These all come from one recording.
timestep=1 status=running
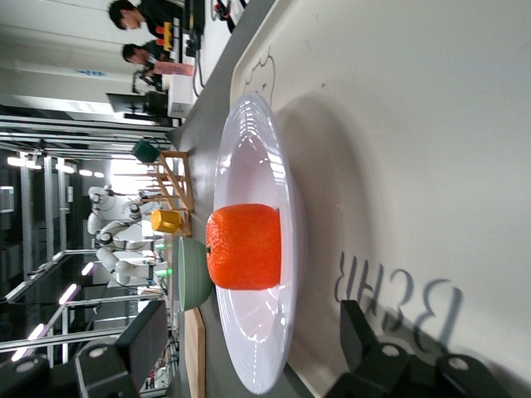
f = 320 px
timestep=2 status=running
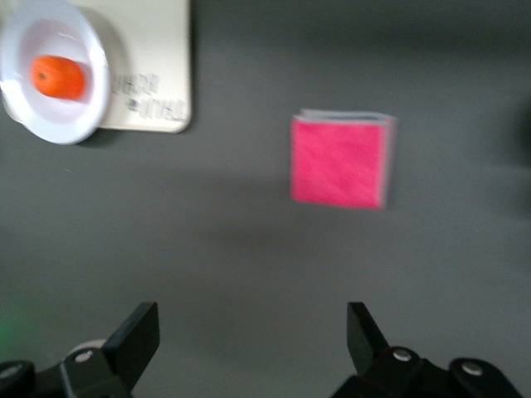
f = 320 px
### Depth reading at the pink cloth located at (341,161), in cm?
41.7 cm

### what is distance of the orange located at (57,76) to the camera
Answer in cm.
48.8 cm

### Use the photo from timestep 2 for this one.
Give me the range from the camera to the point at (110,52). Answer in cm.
50.8 cm

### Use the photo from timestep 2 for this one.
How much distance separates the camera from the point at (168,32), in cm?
46.9 cm

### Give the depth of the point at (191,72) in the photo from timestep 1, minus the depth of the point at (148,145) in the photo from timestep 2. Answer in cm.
51.5 cm

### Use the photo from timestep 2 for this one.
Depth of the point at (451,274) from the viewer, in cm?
42.3 cm

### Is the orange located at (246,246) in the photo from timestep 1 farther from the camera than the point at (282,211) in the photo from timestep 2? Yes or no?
no

